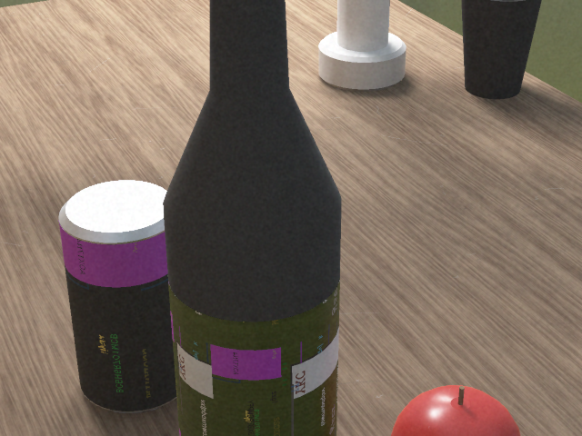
So how far away from us is the can @ x=120, y=294 in this picture (cm)? Tell me briefly.
About 57.4 centimetres.
Quick check: how far is the can @ x=120, y=294 from the surface at x=75, y=279 (cm)? Tell me briefly.
Estimated: 2.7 centimetres.
Please estimate how far the surface at x=336, y=83 lies from the surface at x=106, y=342. Report lengths in cm. Tell me briefly.
They're about 49.7 centimetres apart.
Can you tell me whether the surface at x=575, y=168 or the surface at x=321, y=54 is closer to the camera? Tell me briefly.
Pretty sure it's the surface at x=575, y=168.
Tell me the distance from the camera to the surface at x=266, y=242. Report lengths in cm. Tell me briefly.
The surface at x=266, y=242 sits about 42.4 centimetres away.
